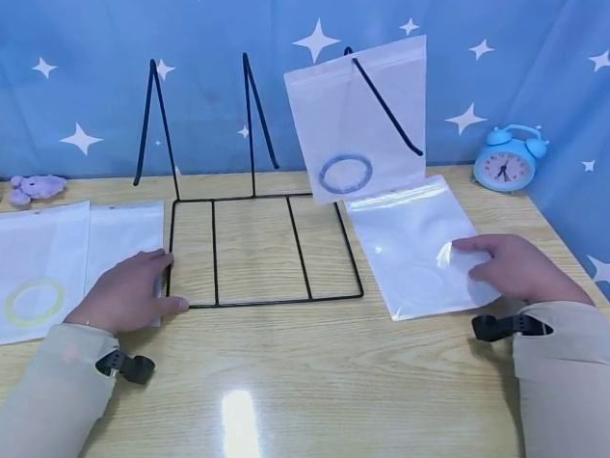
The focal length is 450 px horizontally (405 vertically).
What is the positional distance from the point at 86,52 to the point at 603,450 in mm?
729

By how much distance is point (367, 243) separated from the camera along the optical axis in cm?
68.8

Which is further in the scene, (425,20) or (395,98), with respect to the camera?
(425,20)

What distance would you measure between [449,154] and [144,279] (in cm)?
55.4

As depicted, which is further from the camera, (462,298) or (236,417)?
(462,298)

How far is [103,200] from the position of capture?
0.689 metres

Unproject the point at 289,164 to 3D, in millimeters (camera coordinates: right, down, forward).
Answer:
(-28, -121, 769)

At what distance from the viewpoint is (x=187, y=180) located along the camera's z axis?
2.469 ft

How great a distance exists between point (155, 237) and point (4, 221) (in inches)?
9.11

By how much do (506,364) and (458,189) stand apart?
0.347 metres

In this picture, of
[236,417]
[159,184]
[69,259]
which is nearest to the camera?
[236,417]

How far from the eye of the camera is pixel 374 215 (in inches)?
27.90

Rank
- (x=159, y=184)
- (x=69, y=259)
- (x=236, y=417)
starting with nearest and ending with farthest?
1. (x=236, y=417)
2. (x=69, y=259)
3. (x=159, y=184)

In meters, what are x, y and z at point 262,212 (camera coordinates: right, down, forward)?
(-0.066, -0.029, 0.706)

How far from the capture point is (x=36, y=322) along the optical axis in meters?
0.534

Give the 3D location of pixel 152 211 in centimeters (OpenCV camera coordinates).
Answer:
(-23.5, -2.9, 67.8)

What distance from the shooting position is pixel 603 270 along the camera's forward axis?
2.292 feet

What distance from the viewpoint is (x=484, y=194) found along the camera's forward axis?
806mm

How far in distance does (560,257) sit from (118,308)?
23.68 inches

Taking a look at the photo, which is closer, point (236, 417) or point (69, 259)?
point (236, 417)

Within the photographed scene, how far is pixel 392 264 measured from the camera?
66.2 cm

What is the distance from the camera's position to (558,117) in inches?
28.46

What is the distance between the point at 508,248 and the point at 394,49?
28.2 centimetres
